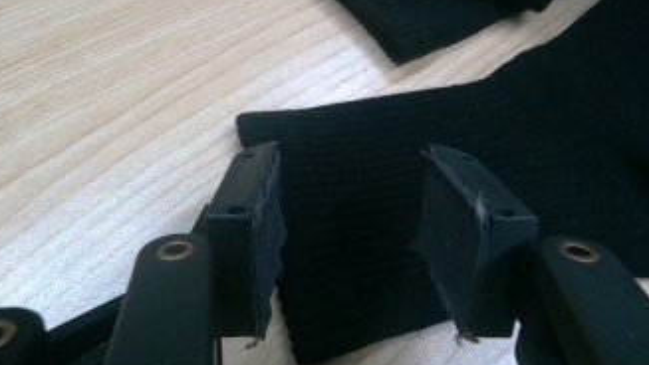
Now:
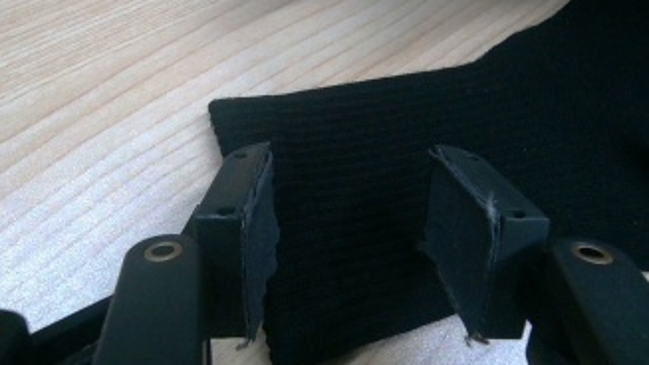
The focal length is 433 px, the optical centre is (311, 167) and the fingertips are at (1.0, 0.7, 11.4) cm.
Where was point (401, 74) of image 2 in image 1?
[416, 90]
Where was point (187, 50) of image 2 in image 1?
[216, 71]
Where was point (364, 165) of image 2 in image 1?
[383, 178]
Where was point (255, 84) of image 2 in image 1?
[279, 102]
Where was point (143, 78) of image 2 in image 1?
[177, 97]
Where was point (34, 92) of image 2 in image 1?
[77, 111]
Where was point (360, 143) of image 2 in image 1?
[379, 158]
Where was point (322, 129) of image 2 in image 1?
[344, 145]
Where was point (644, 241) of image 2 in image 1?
[646, 249]
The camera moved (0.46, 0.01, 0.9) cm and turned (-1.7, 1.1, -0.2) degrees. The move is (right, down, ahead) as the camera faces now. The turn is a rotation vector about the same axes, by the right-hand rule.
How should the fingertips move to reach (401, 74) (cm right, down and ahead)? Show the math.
Same point in image 1: (416, 90)
Lens distortion: small
With the camera's turn undone = (416, 90) rotated by (1.7, -1.1, 0.2) degrees = (408, 77)
Disparity in x = 408 - 401 = 7 px, too small to triangulate
Estimated depth ≈ 14.8 cm
Right of the camera = (x - centre x) · depth / focal length = (401 - 311) · 14.8 / 433 = 3.1 cm
Down from the camera = (y - centre y) · depth / focal length = (74 - 167) · 14.8 / 433 = -3.2 cm
From the fingertips = (right, down, depth) - fingertips = (3.1, -3.2, 14.8) - (1.0, 0.7, 11.4) = (2.1, -3.9, 3.4) cm
Between the fingers? no
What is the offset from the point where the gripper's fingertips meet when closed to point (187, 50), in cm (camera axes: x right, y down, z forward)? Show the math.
Same point in image 1: (216, 71)
Lens distortion: small
With the camera's turn undone = (216, 71) rotated by (1.7, -1.1, 0.2) degrees = (207, 57)
Disparity in x = 207 - 187 = 20 px
Pixels from centre = 207 - 311 = -104 px
Depth = (focal length · move right - pixels from centre · move ahead) / disparity = (433 · 0.46 - (-104) · 0.9) / 20 = (199.18 - (-93.6)) / 20 = 292.78 / 20 = 14.6 cm
Right of the camera = (x - centre x) · depth / focal length = (187 - 311) · 14.6 / 433 = -4.2 cm
Down from the camera = (y - centre y) · depth / focal length = (50 - 167) · 14.6 / 433 = -3.9 cm
From the fingertips = (right, down, depth) - fingertips = (-4.2, -3.9, 14.6) - (1.0, 0.7, 11.4) = (-5.2, -4.6, 3.2) cm
Between the fingers? no
